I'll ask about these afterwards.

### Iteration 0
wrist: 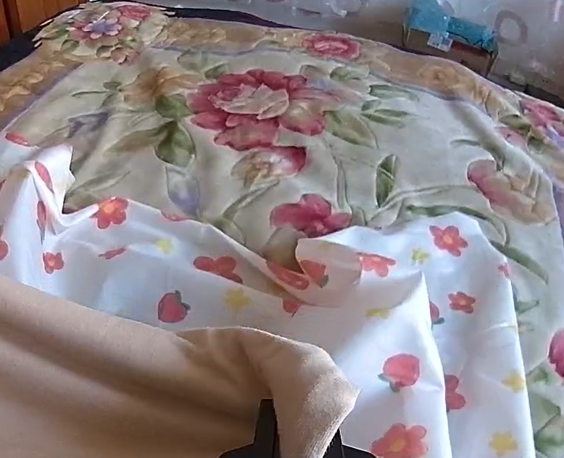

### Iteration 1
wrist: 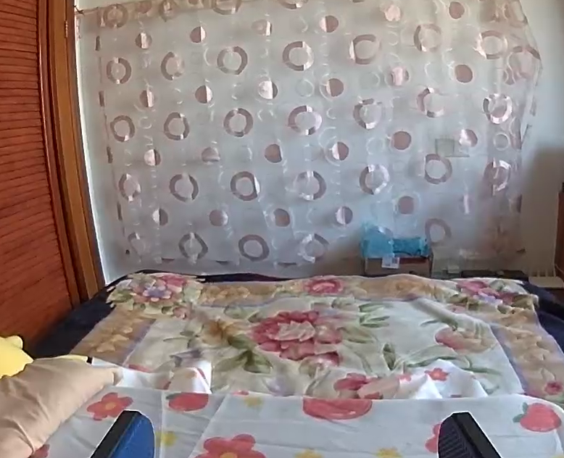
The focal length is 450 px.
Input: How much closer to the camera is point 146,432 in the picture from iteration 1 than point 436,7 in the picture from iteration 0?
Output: 131.3cm
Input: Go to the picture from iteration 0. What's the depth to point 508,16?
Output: 137.9cm
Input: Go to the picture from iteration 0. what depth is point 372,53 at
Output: 103.9cm
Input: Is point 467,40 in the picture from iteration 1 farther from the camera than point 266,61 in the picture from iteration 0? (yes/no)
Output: Yes
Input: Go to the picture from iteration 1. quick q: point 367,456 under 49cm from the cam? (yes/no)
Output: Yes
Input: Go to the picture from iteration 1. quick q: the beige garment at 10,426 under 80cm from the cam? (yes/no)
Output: Yes
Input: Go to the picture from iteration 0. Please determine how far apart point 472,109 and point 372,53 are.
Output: 28.5cm
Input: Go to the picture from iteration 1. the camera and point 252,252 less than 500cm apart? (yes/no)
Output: Yes
